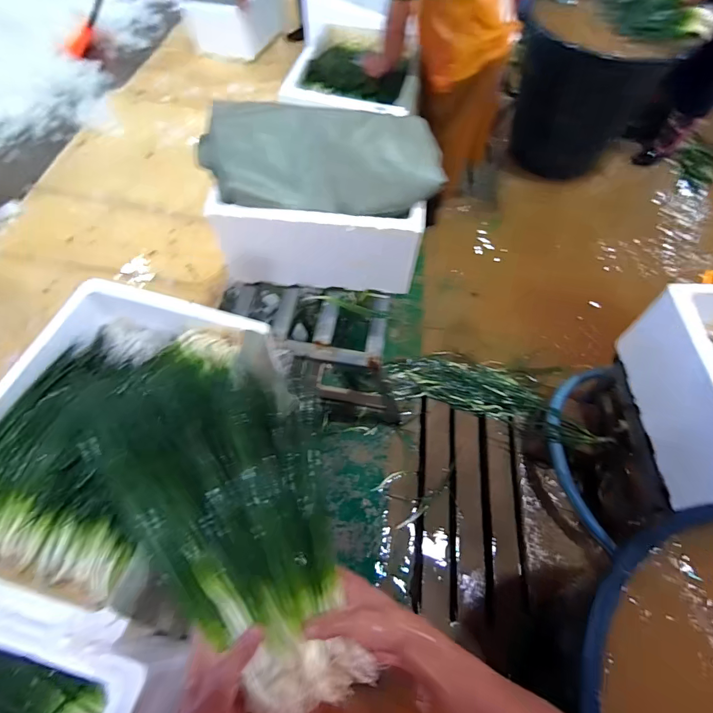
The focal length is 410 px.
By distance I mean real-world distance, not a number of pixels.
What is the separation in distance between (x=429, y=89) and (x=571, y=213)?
94.8 cm

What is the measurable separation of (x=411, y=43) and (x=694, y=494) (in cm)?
171.3

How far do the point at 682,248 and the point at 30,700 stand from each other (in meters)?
2.828

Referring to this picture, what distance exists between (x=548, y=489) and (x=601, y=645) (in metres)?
0.861

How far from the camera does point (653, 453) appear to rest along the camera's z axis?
113.1cm

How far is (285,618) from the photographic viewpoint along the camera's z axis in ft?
1.496

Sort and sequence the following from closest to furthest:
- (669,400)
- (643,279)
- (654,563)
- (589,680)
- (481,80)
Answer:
(589,680), (654,563), (669,400), (481,80), (643,279)

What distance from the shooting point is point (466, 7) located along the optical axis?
1.288 m

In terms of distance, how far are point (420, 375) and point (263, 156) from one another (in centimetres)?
100.2

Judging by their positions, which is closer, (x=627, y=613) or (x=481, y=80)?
(x=627, y=613)

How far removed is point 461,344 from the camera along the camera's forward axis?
6.219ft

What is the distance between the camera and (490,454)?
1.546 metres

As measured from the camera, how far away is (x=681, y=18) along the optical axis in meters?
1.861

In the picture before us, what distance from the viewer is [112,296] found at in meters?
1.005

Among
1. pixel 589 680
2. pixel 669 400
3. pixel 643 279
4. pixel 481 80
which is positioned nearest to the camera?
pixel 589 680

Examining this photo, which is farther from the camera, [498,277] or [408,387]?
[498,277]

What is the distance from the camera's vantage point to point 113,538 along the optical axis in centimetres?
71.6

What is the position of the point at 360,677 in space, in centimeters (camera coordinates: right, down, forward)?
(0.6, 35.3, 45.4)

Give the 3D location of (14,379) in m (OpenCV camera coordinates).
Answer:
(-0.679, 0.045, 0.845)

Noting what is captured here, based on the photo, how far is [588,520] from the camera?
128.2 cm

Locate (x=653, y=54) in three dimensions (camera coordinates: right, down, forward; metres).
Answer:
(1.251, -1.268, 1.659)

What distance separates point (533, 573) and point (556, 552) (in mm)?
123

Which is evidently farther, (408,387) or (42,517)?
(408,387)
